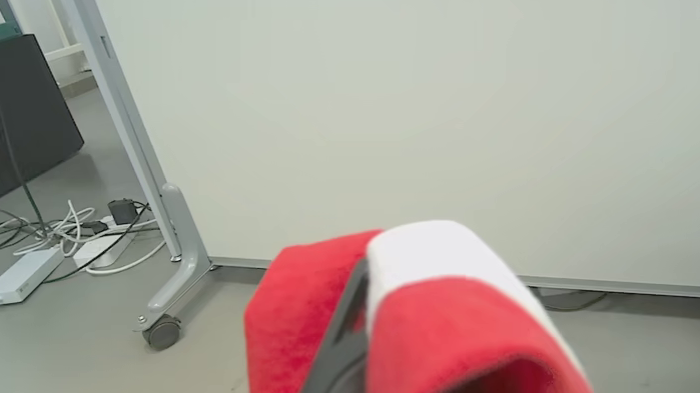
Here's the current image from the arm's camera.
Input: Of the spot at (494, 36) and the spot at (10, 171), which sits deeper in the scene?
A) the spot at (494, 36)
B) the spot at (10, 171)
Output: B)
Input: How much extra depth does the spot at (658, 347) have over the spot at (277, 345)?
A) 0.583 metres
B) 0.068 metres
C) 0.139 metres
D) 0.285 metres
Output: A)
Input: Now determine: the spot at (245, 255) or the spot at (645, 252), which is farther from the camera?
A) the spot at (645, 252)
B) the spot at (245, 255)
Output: B)
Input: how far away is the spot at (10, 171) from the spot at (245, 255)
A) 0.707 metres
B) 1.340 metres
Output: B)
